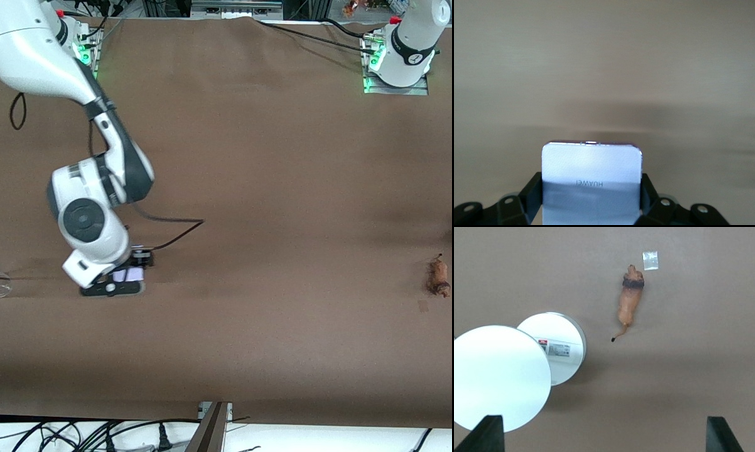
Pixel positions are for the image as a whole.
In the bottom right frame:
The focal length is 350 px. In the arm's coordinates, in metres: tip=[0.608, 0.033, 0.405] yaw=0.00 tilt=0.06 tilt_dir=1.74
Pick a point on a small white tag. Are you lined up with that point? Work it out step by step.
Small white tag: pixel (651, 260)
Where the gripper would land: (624, 325)
Gap right in the picture ≈ 0.046 m
Gap up in the picture ≈ 0.106 m
Picture right, in the arm's axes = (cos(yaw), sin(yaw)) = (cos(0.00), sin(0.00)) = (1.000, 0.000)
Picture up, in the arm's axes = (-sin(yaw), cos(yaw)) = (0.000, 1.000)
Move = gap right · picture right + gap up · picture up = 0.046 · (1.000, 0.000) + 0.106 · (0.000, 1.000) = (0.046, 0.106) m
New position = tip + move = (0.608, 0.033) + (0.046, 0.106) = (0.654, 0.139) m
Distance to move = √(0.046² + 0.106²) = 0.116 m
Lined up (within 0.02 m)? 0.116 ≥ 0.02, so no
